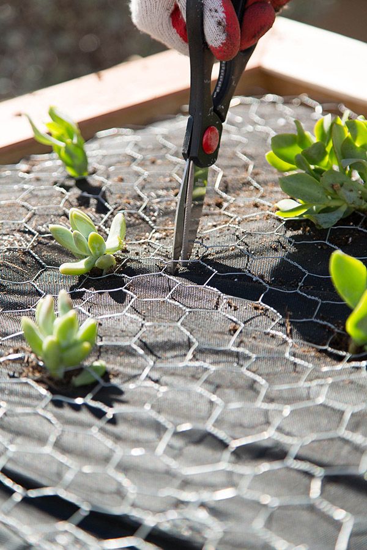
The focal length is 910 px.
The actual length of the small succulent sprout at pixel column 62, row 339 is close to 4.9cm.
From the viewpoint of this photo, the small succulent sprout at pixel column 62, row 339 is 46.6cm away.
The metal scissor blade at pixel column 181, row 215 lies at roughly 57.0cm from the camera.
